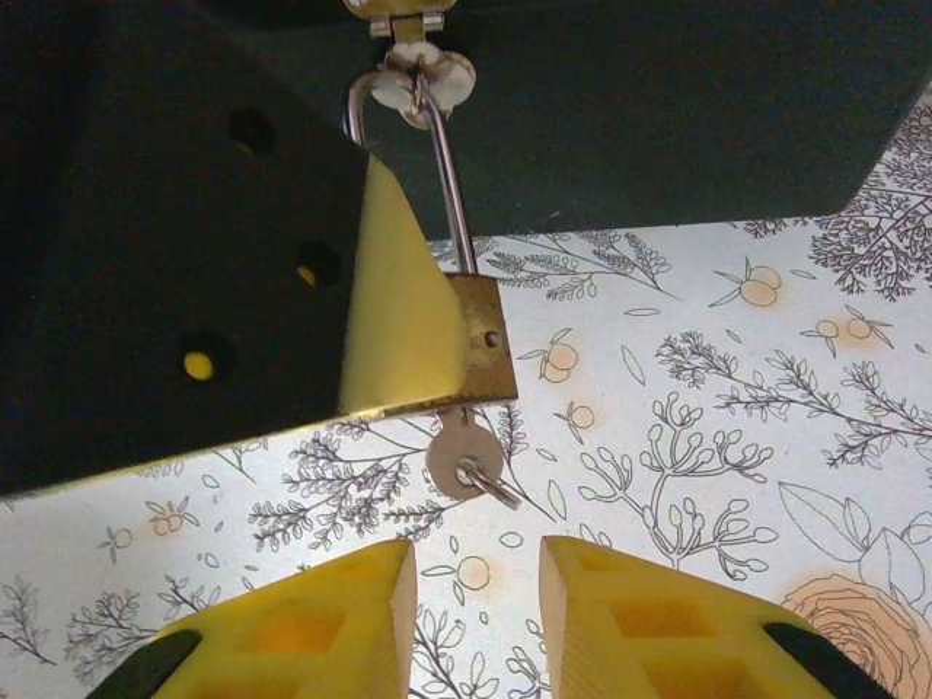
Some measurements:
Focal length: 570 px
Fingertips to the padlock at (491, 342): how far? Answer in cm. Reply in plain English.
Right now, the padlock at (491, 342) is 4.2 cm from the gripper tips.

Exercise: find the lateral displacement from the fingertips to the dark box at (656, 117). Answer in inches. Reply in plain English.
The lateral move that lines the hand up with the dark box at (656, 117) is 1.8 in to the right.

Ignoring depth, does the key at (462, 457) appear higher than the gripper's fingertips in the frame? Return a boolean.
True.

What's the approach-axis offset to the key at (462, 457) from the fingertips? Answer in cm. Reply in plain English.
The key at (462, 457) lies ahead of the gripper tips, along the gripper axis, by 2.1 cm.

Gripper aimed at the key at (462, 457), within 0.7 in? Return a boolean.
True

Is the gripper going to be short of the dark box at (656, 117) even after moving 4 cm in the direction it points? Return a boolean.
True

